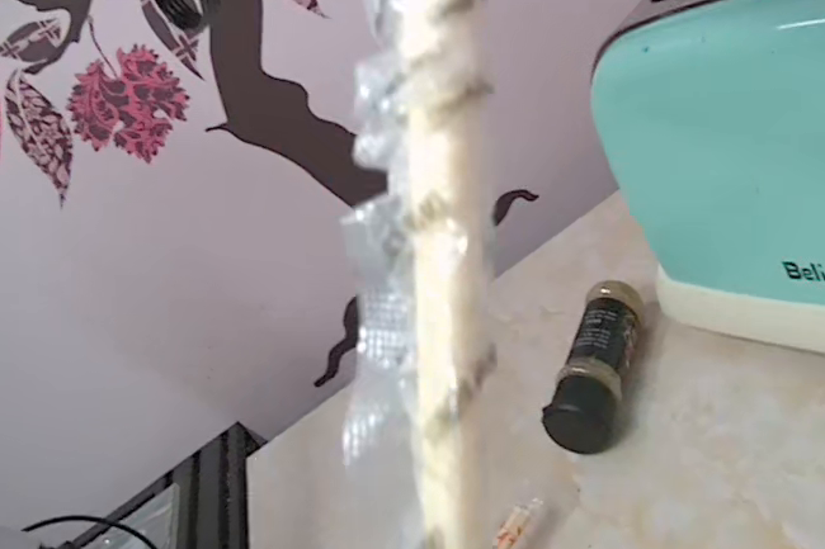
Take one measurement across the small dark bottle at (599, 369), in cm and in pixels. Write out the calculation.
Physical size ≈ 11.1 cm
Edges: (569, 449), (631, 286)
Size in the image = √((631 − 569)² + (449 − 286)²) = 174 px
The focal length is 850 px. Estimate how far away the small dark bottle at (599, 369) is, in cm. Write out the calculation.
Distance from the camera = focal length × physical size ÷ size in the image = 850 × 11.1 ÷ 174 = 54.2 cm
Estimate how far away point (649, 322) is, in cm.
57.4
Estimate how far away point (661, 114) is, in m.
0.44
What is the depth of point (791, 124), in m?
0.39
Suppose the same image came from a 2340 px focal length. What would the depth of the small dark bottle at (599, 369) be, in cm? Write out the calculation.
Distance from the camera = focal length × physical size ÷ size in the image = 2340 × 11.1 ÷ 174 = 149.3 cm
